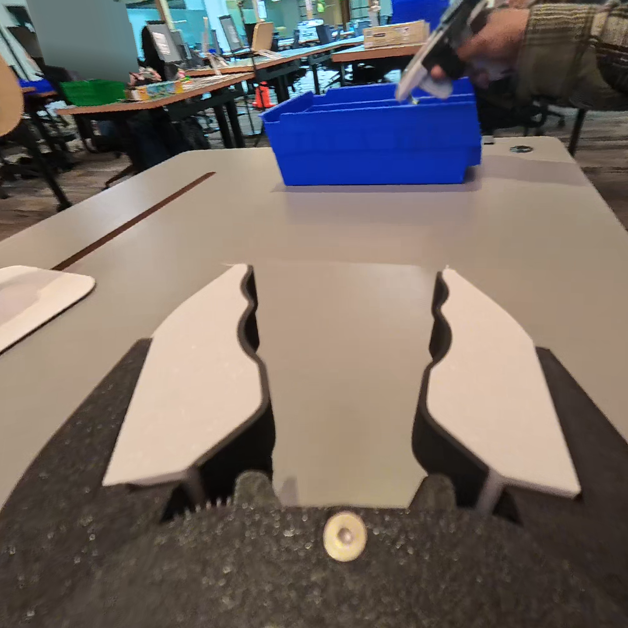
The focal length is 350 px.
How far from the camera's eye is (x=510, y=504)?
5.9 cm

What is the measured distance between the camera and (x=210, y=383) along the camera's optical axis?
0.264 ft

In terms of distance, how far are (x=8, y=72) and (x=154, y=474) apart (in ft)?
1.445

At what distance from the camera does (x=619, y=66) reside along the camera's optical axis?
1.032ft

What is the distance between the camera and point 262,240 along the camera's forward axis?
41.1cm

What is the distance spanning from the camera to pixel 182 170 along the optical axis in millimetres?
692

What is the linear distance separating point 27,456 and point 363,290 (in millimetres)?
247

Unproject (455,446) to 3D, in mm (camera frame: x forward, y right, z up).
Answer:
(65, 27, -25)

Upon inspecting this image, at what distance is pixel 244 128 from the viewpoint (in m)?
4.367

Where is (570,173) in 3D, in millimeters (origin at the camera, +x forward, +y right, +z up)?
(425, 342, 187)

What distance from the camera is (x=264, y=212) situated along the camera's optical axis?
473 mm

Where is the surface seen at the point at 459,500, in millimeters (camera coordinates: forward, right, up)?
(70, 29, -37)

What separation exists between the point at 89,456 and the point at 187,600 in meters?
0.034

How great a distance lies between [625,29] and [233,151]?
66.8cm

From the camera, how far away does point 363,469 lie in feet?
0.612

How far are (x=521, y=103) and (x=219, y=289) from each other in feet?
1.584

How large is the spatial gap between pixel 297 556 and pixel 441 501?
0.024 m

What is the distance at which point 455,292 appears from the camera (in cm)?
10.6
